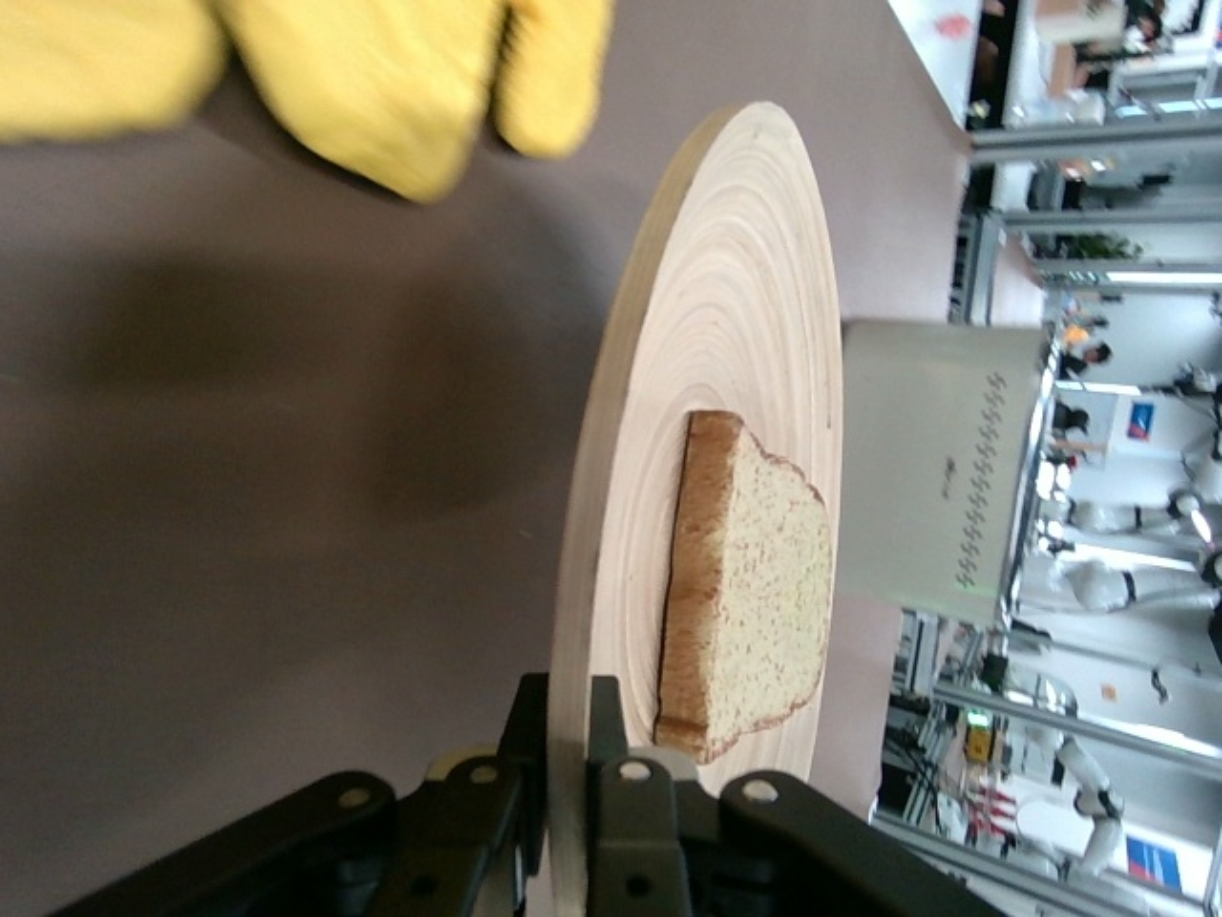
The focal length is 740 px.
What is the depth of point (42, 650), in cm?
16.4
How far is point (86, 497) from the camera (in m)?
0.167
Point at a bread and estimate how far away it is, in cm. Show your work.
Location: (749, 597)
Opposite edges: (734, 743), (763, 451)
Size in the image = √((763 − 734)² + (743 − 451)²) = 293 px
Real size ≈ 10.0 cm
Distance = focal length × real size ÷ size in the image = 740 × 10.0 ÷ 293 = 25.3 cm
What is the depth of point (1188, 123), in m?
0.952
